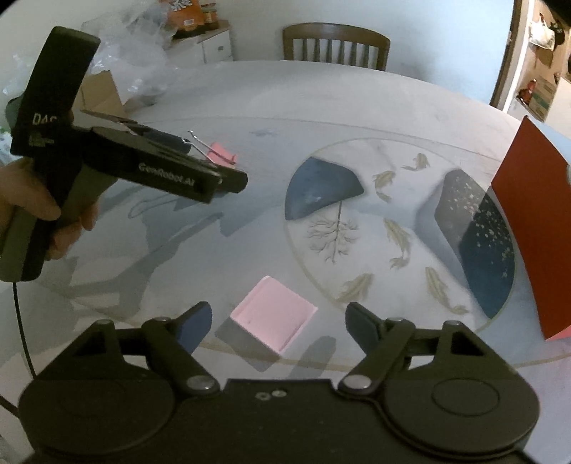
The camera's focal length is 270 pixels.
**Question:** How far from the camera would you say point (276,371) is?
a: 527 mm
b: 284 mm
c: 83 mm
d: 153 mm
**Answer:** d

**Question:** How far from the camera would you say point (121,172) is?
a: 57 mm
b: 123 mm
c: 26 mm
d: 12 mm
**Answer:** b

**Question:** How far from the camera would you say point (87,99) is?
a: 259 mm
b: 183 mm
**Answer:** a

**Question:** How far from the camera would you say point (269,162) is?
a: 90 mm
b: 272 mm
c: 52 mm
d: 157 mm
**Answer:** b

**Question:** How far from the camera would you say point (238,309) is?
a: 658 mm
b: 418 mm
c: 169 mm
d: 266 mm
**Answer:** c

